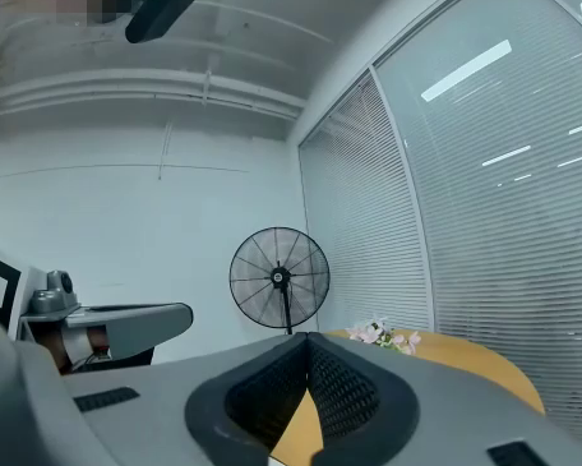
Quick one: the point at column 275, row 253 or the point at column 369, row 167, which is farther out from the camera?
a) the point at column 275, row 253 b) the point at column 369, row 167
Answer:
a) the point at column 275, row 253
please estimate depth for the point at column 180, row 249
a) 3.1 metres b) 1.5 metres
Answer:
b) 1.5 metres
Do you think the point at column 225, row 190 or the point at column 364, row 96 is closer to the camera?
a) the point at column 225, row 190 b) the point at column 364, row 96
Answer:
b) the point at column 364, row 96
Is the point at column 396, row 218 more distant from the camera than 2.3 metres?
a) No b) Yes
Answer:
a) No
